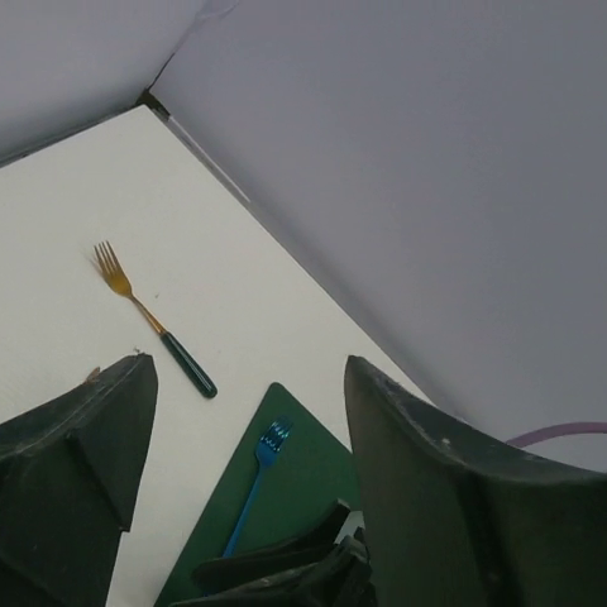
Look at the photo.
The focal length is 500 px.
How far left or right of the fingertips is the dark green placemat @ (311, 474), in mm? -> Best guess: 55 millimeters to the right.
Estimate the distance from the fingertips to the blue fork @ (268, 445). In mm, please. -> It's 387 millimeters.
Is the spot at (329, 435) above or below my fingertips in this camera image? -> In the camera image, the spot at (329, 435) is below the fingertips.
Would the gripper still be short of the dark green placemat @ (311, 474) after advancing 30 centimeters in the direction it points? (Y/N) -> N
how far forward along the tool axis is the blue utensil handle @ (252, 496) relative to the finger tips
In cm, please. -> I'd say 7.7 centimeters.
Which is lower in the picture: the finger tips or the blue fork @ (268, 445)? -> In the picture, the blue fork @ (268, 445) appears lower than the finger tips.
